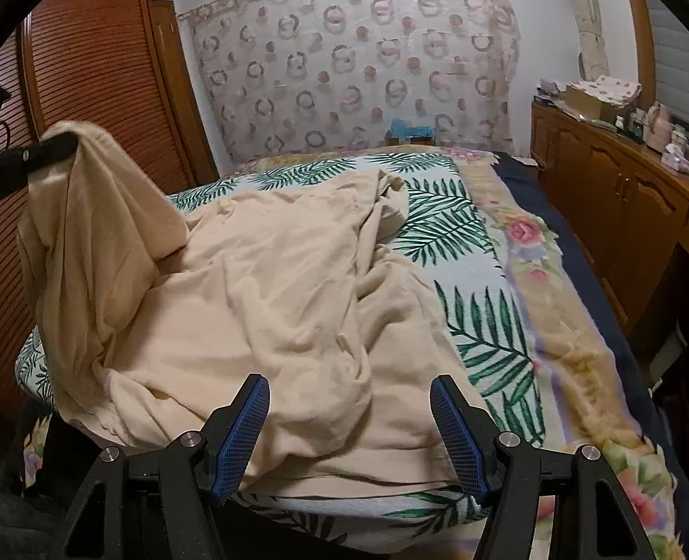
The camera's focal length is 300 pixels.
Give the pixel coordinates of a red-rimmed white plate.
I can't see the red-rimmed white plate here.
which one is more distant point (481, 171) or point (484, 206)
In terms of distance to the camera, between point (481, 171) and point (484, 206) the larger belongs to point (481, 171).
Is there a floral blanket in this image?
Yes.
